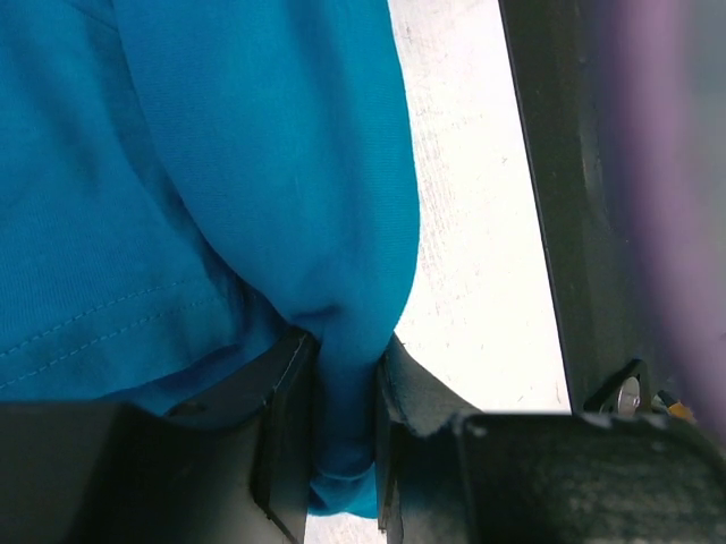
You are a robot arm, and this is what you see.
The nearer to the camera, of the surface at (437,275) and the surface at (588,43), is the surface at (437,275).
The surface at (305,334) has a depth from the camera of 5 inches.
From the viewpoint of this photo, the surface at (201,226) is 5 inches away.
